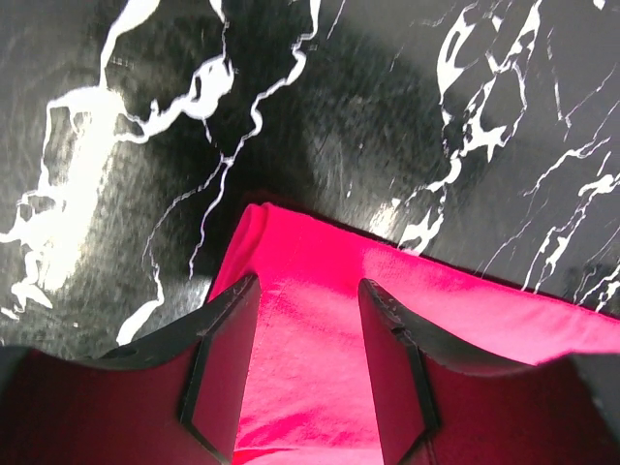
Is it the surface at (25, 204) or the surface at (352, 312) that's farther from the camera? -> Checking the surface at (25, 204) against the surface at (352, 312), the farther from the camera turns out to be the surface at (352, 312).
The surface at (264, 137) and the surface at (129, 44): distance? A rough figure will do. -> The vector from the surface at (264, 137) to the surface at (129, 44) has a length of 2 in.
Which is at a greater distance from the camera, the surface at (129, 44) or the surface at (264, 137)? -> From the camera's viewpoint, the farther of the surface at (129, 44) and the surface at (264, 137) is the surface at (264, 137).
